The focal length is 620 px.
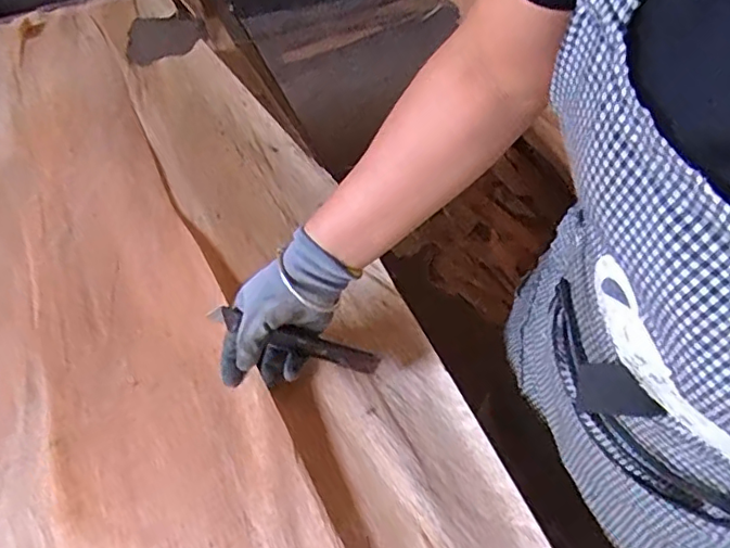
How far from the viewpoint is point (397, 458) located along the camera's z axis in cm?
53.9

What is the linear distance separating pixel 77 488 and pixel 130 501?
0.05 metres

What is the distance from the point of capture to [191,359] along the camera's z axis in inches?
23.41

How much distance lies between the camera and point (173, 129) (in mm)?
826

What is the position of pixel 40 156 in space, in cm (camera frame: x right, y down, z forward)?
(-42.4, -15.3, 79.9)

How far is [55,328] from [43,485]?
0.16 m

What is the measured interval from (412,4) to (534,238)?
3.948ft

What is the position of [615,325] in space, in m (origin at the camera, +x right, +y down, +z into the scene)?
(0.126, 0.026, 0.314)

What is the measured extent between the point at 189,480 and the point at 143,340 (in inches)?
6.37

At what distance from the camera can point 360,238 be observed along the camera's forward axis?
19.16 inches

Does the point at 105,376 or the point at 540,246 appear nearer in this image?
the point at 105,376

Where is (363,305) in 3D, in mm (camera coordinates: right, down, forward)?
(-1, 34, 667)

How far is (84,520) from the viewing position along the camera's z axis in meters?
0.50

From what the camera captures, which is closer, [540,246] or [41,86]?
[41,86]

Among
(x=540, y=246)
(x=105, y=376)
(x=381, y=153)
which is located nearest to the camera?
(x=381, y=153)

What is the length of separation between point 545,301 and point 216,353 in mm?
312

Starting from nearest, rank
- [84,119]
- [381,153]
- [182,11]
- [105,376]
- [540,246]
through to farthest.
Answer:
[381,153]
[105,376]
[84,119]
[182,11]
[540,246]

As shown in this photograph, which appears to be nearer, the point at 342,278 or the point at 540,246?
the point at 342,278

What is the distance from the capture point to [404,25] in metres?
2.36

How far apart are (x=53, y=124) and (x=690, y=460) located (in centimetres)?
85.9

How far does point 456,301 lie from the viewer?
1673 millimetres

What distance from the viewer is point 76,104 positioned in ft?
2.92

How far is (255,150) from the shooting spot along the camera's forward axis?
0.82 metres
